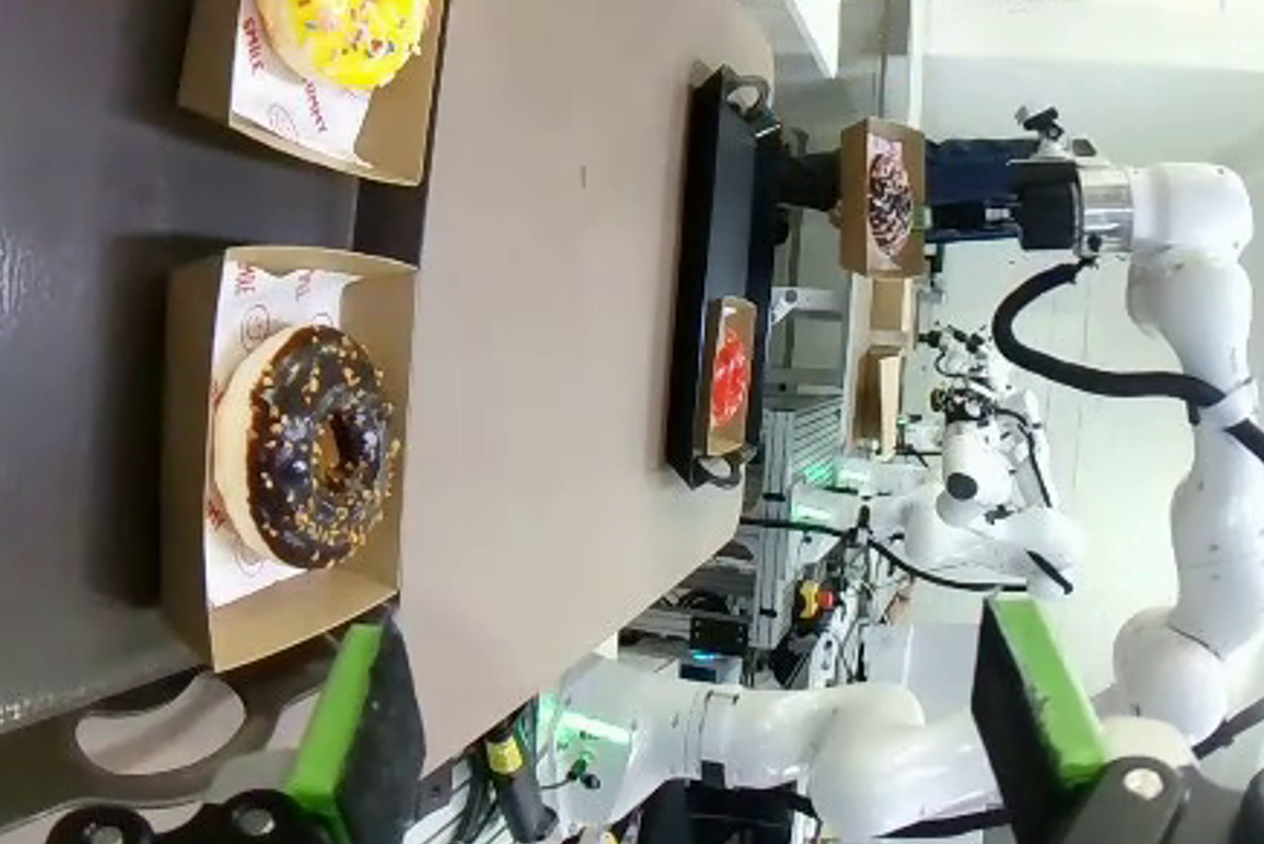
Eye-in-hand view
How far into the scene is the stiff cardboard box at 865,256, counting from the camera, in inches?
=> ~37.5 inches
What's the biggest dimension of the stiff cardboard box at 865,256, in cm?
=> ~14.7 centimetres
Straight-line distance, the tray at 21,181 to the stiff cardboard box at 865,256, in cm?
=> ~76.6 centimetres
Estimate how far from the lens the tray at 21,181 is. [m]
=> ~0.267 metres
